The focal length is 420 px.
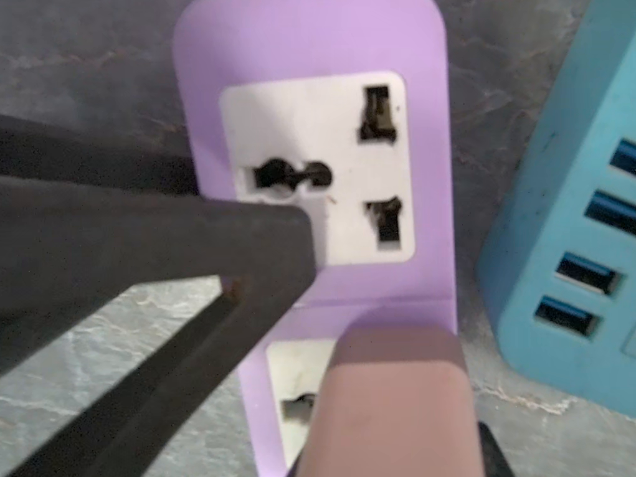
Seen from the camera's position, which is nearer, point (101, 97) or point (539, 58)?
point (539, 58)

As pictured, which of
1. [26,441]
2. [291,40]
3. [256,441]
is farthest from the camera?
[26,441]

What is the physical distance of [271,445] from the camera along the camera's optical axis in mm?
104

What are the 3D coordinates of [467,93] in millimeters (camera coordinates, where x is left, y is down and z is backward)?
(-37, -33, -96)

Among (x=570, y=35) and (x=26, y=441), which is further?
(x=26, y=441)

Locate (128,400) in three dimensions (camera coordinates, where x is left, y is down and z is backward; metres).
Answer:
(0.028, 0.023, -0.072)

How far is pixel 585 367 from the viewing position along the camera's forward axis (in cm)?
8.0

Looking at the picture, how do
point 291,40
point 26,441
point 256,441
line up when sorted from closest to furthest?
point 291,40
point 256,441
point 26,441

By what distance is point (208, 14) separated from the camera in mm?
75

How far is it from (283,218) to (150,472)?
12.5cm

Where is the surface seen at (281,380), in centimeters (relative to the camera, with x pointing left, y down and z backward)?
(0.7, 2.9, -9.7)

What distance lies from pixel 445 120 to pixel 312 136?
0.024m

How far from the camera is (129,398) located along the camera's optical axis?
72 mm

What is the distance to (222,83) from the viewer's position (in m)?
0.078

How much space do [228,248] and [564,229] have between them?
6.0 centimetres

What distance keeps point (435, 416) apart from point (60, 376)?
134mm

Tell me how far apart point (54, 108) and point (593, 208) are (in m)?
0.134

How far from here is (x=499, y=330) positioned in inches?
3.22

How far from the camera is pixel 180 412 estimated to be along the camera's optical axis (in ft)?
0.246

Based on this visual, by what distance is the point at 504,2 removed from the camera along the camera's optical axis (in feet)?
0.286

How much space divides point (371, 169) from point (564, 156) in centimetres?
3.7

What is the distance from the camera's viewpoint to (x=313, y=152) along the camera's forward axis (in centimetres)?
7.9
